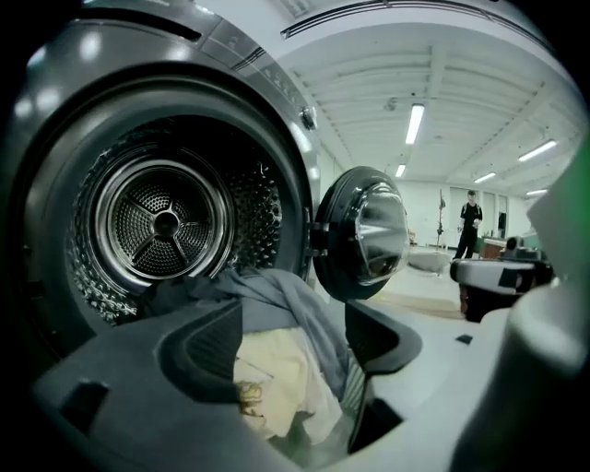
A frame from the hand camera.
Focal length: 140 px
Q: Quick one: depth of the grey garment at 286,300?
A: 20.2 cm
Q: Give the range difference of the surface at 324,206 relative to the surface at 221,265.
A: -25.5 cm
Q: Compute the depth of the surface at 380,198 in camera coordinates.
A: 37.1 cm
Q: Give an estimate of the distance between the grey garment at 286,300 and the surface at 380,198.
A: 37.9 cm
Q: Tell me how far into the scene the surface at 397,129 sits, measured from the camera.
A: 210.1 cm
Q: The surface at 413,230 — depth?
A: 422.3 cm
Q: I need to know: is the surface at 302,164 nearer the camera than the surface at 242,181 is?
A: yes
